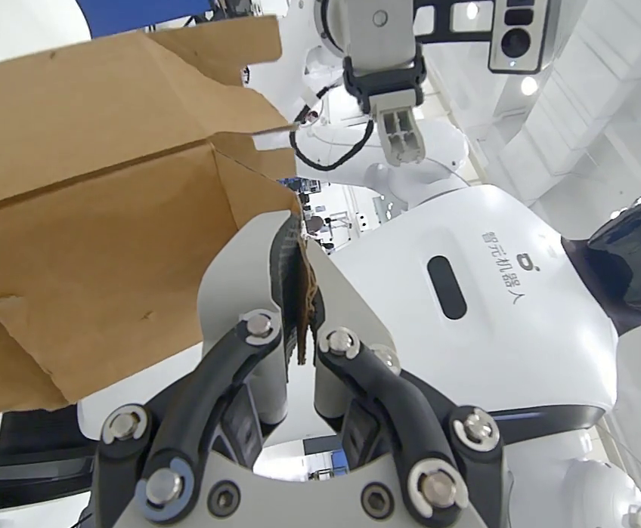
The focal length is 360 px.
What's the camera depth reading for the carton at (55, 194)?
That's 9cm.
Let me know the depth of point (386, 396).
The camera is 7cm from point (386, 396).
For this image, determine the depth of point (593, 285).
42cm, roughly.
Compare the depth of point (506, 315) and point (475, 482); which is closer to the camera?
Point (475, 482) is closer to the camera.
What's the camera depth reading for point (500, 235)?
About 38cm from the camera.
depth from camera for point (593, 382)
The depth is 35cm.
